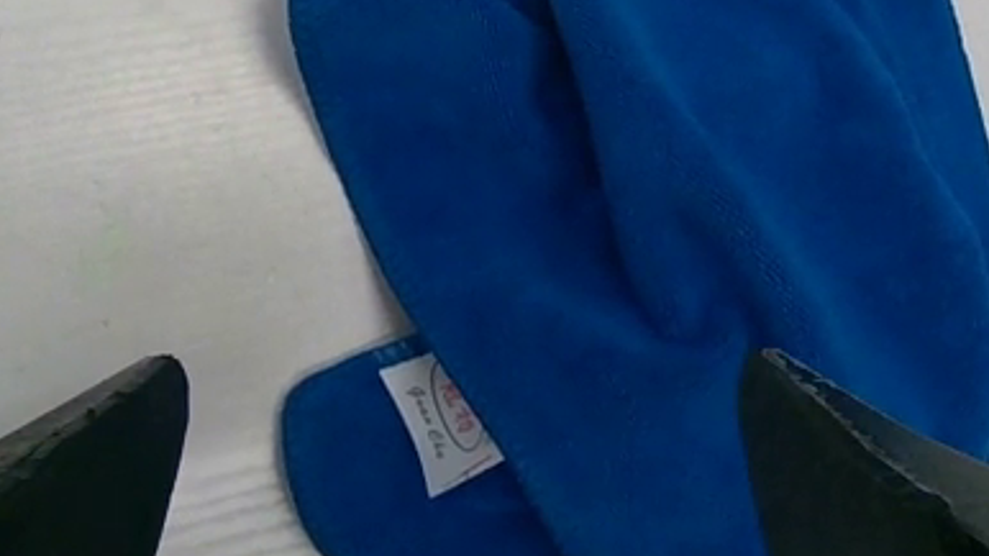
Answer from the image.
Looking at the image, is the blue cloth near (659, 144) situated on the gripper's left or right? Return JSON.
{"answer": "right"}
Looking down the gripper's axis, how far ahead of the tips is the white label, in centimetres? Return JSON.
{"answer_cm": 3.9}
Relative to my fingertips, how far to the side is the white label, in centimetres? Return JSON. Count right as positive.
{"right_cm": -0.7}
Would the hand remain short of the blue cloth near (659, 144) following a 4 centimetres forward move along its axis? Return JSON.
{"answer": true}
